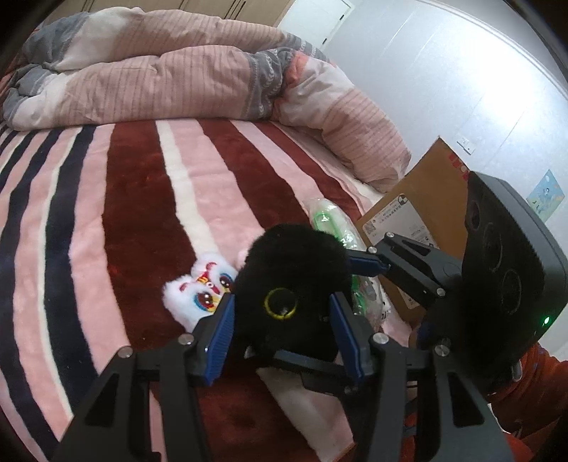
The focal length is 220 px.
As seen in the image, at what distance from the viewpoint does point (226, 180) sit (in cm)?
24.4

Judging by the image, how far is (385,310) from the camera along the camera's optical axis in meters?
0.194

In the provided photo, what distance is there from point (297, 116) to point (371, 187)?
0.779 feet

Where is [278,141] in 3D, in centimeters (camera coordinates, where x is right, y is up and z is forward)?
(-1.0, 19.6, 40.1)

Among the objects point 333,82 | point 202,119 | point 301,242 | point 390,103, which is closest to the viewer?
point 301,242

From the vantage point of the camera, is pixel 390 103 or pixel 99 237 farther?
pixel 390 103

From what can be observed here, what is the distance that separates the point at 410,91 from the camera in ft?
4.831

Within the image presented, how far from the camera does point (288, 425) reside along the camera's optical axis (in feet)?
0.381

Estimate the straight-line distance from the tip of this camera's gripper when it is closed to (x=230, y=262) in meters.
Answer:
0.071

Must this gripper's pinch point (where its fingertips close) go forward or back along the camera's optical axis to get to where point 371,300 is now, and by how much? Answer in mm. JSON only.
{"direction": "forward", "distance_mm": 33}

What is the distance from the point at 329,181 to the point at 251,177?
15.2 centimetres

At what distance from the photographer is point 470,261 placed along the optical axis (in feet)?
0.315

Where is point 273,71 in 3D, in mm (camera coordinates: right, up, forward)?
(-20, 347, 350)

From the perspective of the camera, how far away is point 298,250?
12.0 centimetres

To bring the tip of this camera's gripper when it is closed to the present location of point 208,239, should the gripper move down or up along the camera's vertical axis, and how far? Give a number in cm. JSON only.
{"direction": "up", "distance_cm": 3.6}

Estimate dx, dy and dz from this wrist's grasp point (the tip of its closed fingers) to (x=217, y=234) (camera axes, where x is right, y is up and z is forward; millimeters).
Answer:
(-60, 41, 63)

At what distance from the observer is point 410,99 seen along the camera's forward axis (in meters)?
1.502

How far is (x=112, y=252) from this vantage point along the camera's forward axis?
0.132 meters

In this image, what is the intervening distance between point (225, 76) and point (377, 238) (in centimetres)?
36.7

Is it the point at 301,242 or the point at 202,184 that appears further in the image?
the point at 202,184

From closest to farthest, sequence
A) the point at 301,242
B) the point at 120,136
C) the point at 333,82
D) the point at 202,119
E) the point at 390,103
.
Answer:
1. the point at 301,242
2. the point at 120,136
3. the point at 202,119
4. the point at 333,82
5. the point at 390,103

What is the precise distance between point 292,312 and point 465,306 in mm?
111

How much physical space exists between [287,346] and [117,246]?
147 mm

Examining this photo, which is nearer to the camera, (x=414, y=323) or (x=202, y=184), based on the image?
(x=202, y=184)

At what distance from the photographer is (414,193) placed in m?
0.210

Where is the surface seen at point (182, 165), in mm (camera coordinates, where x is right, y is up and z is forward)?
(-119, 89, 229)

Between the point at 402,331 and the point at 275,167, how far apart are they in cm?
28.7
